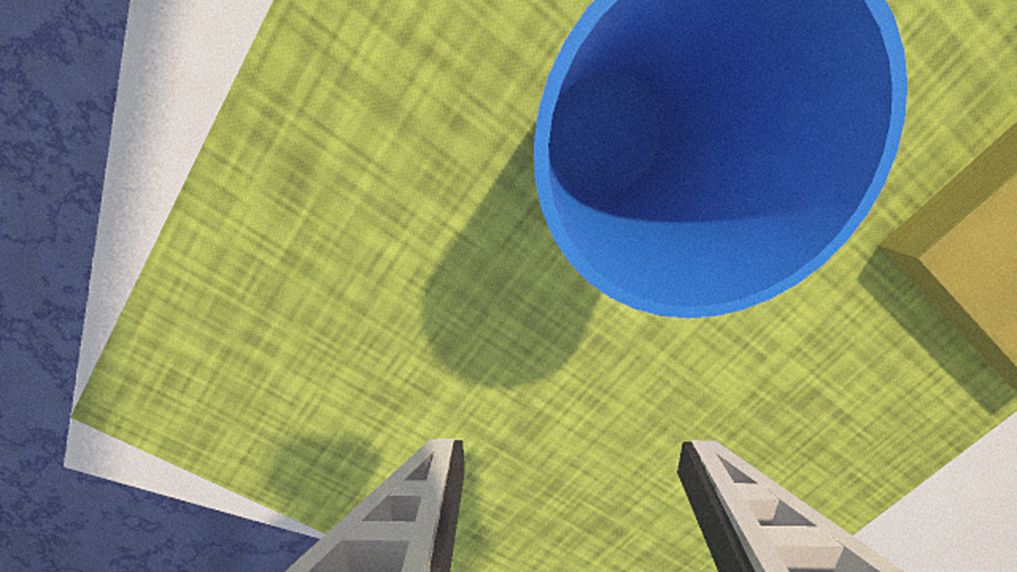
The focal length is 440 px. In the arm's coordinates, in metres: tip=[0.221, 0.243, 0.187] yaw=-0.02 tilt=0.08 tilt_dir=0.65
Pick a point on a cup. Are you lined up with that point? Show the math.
Cup: at (717, 145)
Where the gripper would land: (525, 262)
Gap right in the image ≈ 0.062 m
Gap up in the image ≈ 0.055 m
Image right, in the arm's axes = (cos(yaw), sin(yaw)) = (cos(-0.02), sin(-0.02)) = (1.000, -0.020)
Image up, in the arm's axes = (-sin(yaw), cos(yaw)) = (0.020, 1.000)
Move = gap right × image right + gap up × image up = 0.062 × (1.000, -0.020) + 0.055 × (0.020, 1.000) = (0.063, 0.054) m
New position = tip + move = (0.221, 0.243) + (0.063, 0.054) = (0.284, 0.297) m
Length of the move = √(0.063² + 0.054²) = 0.083 m
Lined up (within 0.02 m)? 0.083 ≥ 0.02, so no
